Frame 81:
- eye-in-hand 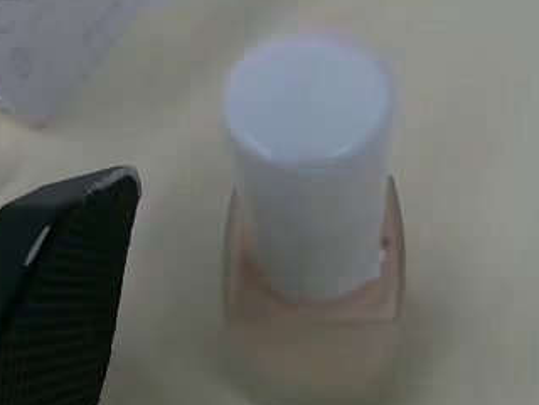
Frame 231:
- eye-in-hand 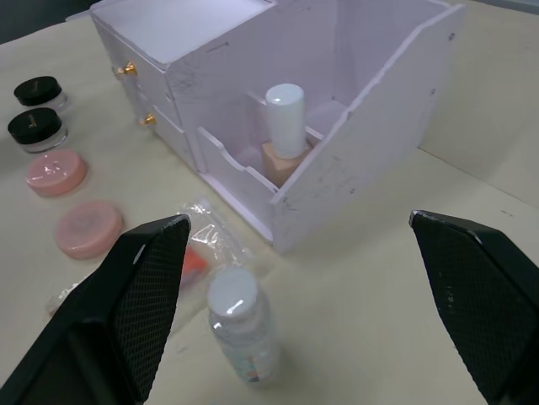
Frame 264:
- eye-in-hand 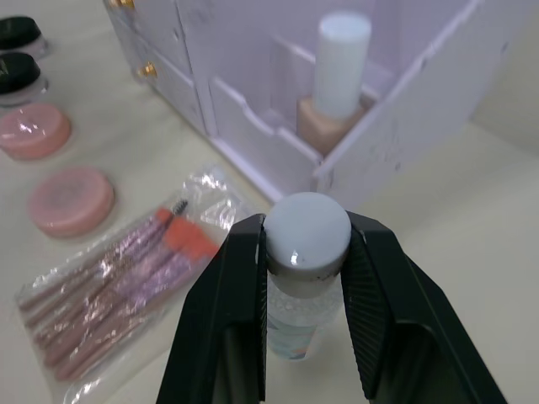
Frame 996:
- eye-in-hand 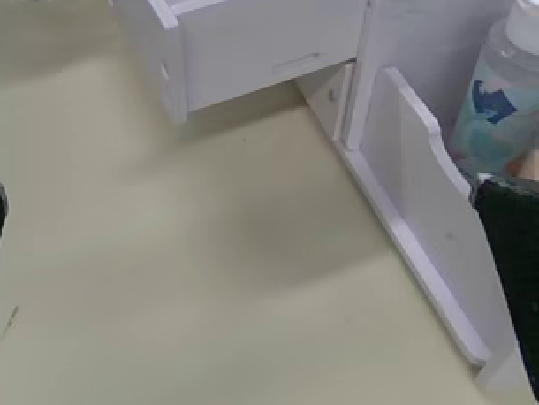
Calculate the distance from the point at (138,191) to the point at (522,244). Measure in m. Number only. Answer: 0.235
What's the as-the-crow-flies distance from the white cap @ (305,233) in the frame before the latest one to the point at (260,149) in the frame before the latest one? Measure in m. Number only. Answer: 0.132
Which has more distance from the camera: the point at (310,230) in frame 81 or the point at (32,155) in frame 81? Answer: point at (32,155) in frame 81
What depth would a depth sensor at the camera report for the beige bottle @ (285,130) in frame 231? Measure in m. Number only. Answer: 0.208
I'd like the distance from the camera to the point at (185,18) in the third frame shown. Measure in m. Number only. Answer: 0.184
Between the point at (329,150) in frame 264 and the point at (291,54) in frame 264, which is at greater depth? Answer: point at (291,54) in frame 264
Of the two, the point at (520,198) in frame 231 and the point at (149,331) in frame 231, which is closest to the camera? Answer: point at (149,331) in frame 231
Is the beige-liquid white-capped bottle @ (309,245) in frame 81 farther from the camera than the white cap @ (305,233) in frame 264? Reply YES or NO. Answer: YES
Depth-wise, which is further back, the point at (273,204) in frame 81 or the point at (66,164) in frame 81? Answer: point at (66,164) in frame 81
